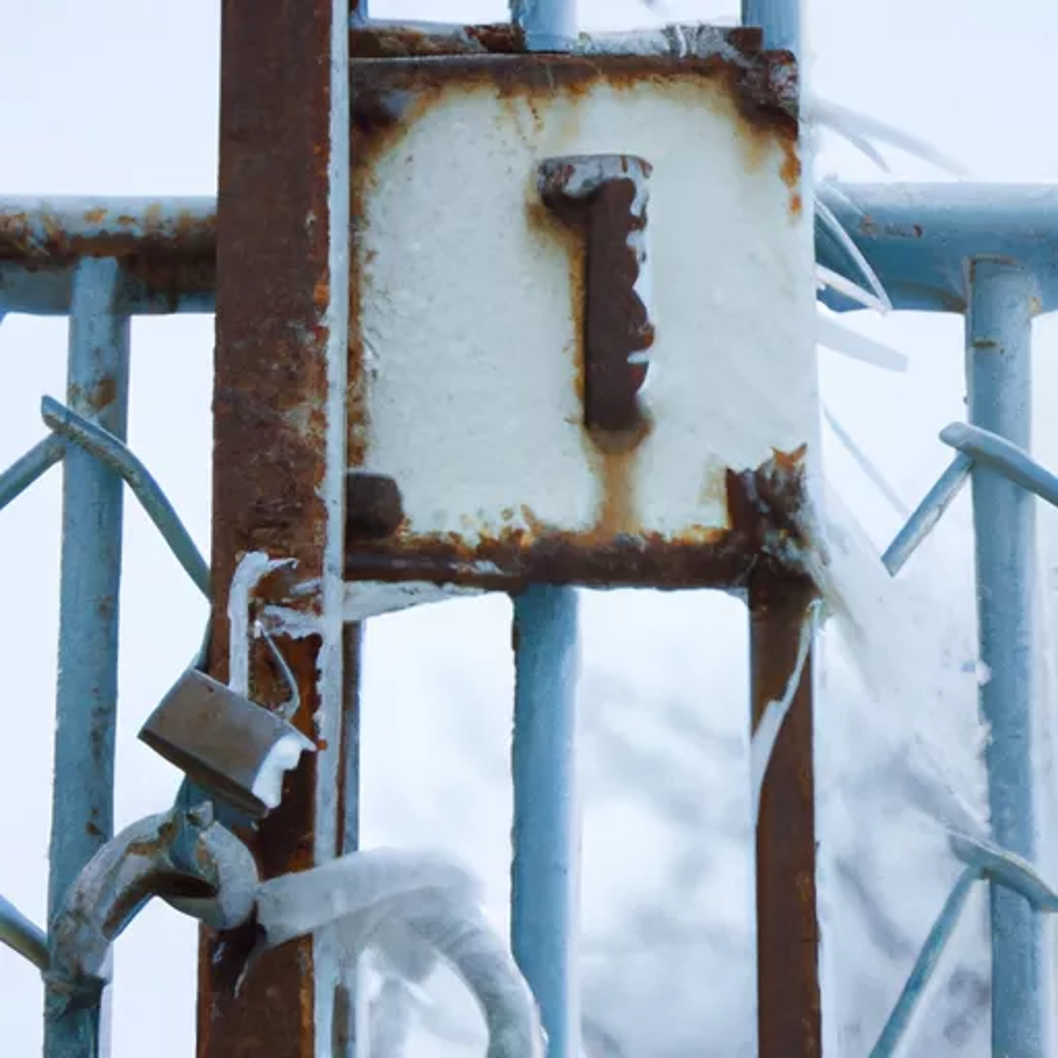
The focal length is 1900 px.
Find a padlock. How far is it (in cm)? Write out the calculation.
Location: (226, 742)
Opposite edges: (162, 701), (282, 780)
Apparent size = sqrt((282 - 162)**2 + (780 - 701)**2) = 144 px
Physical size ~ 4.7 cm
Distance from the camera = focal length * physical size / apparent size = 1900 * 4.7 / 144 = 62.0 cm
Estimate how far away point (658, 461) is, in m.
0.706
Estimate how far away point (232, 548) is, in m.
0.669
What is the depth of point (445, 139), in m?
0.721
